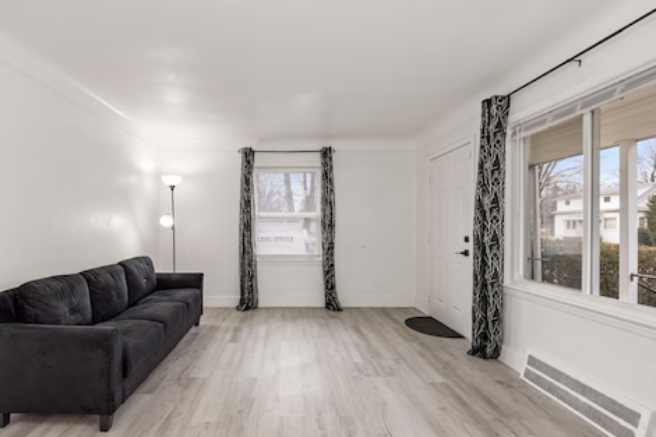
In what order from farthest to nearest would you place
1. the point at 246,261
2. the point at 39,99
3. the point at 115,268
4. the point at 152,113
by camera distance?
the point at 246,261 → the point at 152,113 → the point at 115,268 → the point at 39,99

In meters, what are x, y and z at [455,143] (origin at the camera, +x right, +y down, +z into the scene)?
(1.45, -0.86, 4.68)

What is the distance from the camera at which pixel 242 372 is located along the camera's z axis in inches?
127

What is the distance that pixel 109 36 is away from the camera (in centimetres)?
253

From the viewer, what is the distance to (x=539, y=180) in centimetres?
353

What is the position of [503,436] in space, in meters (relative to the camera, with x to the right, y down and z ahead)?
(1.02, 1.29, 2.35)

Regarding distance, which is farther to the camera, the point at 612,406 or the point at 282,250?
the point at 282,250

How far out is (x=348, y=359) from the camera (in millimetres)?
3604

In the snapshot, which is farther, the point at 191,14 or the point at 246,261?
the point at 246,261

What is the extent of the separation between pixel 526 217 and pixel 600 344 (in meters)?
1.29

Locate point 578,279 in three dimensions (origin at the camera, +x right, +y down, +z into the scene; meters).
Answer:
(1.84, 0.46, 3.06)

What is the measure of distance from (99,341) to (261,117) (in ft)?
10.1

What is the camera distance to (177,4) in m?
2.20

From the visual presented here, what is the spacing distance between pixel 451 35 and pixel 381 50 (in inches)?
18.5

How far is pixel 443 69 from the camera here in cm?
335

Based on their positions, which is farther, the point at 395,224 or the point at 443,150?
the point at 395,224

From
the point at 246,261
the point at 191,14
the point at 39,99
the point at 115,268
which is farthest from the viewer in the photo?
the point at 246,261

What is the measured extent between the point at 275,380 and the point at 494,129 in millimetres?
2915

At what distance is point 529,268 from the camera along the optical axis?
3.62 meters

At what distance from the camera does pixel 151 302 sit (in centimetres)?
375

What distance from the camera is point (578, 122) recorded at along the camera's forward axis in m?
3.13

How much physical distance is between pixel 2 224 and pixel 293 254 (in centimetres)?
388

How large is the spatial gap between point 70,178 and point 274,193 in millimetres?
3018
